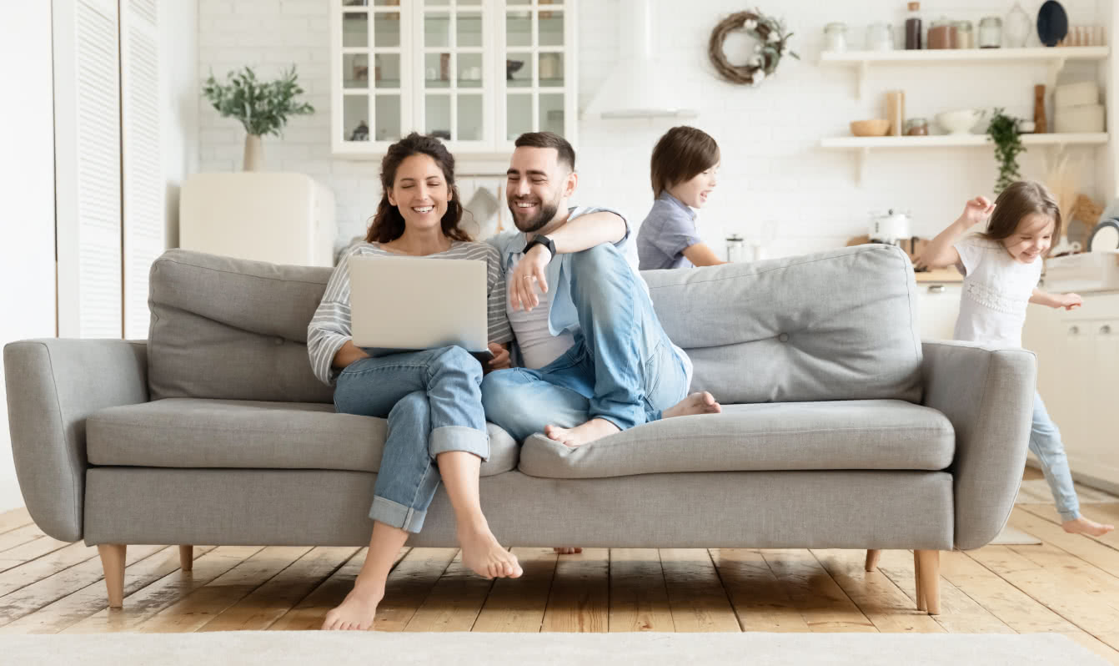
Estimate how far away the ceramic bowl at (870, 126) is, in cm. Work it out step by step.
Edge pixels: (849, 127), (890, 127)
Real size ≈ 20.2 cm
Apparent size = 890 - 849 = 41 px
Focal length ≈ 1050 px
Distance = focal length * real size / apparent size = 1050 * 20.2 / 41 = 517.3 cm
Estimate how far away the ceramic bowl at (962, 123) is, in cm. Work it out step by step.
Edge pixels: (937, 119), (981, 116)
Real size ≈ 22.2 cm
Apparent size = sqrt((981 - 937)^2 + (119 - 116)^2) = 44 px
Distance = focal length * real size / apparent size = 1050 * 22.2 / 44 = 529.8 cm
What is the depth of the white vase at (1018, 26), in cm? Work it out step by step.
Edge pixels: (1017, 0), (1018, 47)
Real size ≈ 23.8 cm
Apparent size = sqrt((1018 - 1017)^2 + (47 - 0)^2) = 47 px
Distance = focal length * real size / apparent size = 1050 * 23.8 / 47 = 531.7 cm
